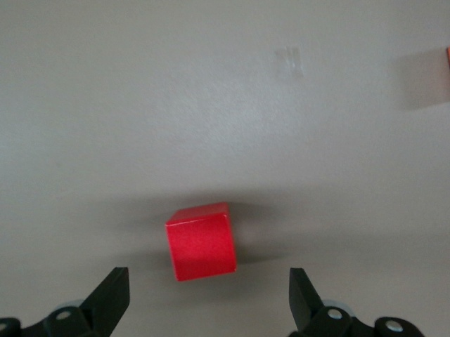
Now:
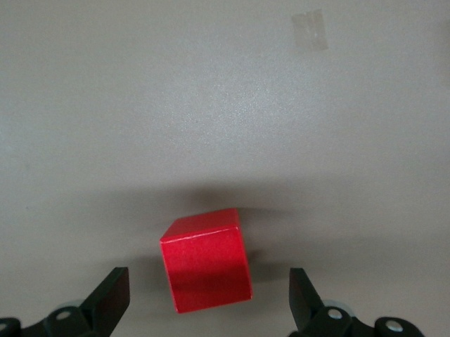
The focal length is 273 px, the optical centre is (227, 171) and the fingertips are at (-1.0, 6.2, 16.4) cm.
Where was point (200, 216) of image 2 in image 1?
[197, 207]
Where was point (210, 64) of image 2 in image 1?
[208, 85]
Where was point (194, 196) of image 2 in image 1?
[193, 192]
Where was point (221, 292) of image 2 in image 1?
[212, 265]
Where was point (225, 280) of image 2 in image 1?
[215, 256]
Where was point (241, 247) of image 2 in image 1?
[228, 230]
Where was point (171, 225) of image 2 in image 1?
[174, 213]
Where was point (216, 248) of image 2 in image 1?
[208, 231]
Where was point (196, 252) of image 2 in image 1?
[193, 233]
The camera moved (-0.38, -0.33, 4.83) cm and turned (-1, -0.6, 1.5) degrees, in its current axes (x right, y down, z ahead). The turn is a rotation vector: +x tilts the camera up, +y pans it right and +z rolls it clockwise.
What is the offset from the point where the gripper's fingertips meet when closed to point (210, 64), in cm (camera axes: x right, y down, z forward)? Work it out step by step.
Match in image 1: (208, 85)
Lens distortion: small, but the shift is too small to rely on once the turn is undone
Depth by eye ~ 20.0 cm
Right of the camera = (x - centre x) * depth / focal length = (210 - 227) * 20.0 / 273 = -1.2 cm
Down from the camera = (y - centre y) * depth / focal length = (64 - 171) * 20.0 / 273 = -7.8 cm
Offset = (right, down, depth) - fingertips = (-1.2, -7.8, 20.0) - (-1.0, 6.2, 16.4) = (-0.2, -14.0, 3.6) cm
Between the fingers? no
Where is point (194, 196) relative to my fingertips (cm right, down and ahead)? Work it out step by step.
Match in image 1: (193, 192)
Lens distortion: small
Without the rotation = (193, 192) rotated by (1, 0.6, -1.5) degrees = (196, 188)
Disparity in y = 188 - 196 = -8 px, too small to triangulate
Depth by eye ~ 20.8 cm
Right of the camera = (x - centre x) * depth / focal length = (194 - 227) * 20.8 / 273 = -2.5 cm
Down from the camera = (y - centre y) * depth / focal length = (196 - 171) * 20.8 / 273 = 1.9 cm
Offset = (right, down, depth) - fingertips = (-2.5, 1.9, 20.8) - (-1.0, 6.2, 16.4) = (-1.5, -4.3, 4.4) cm
Between the fingers? no
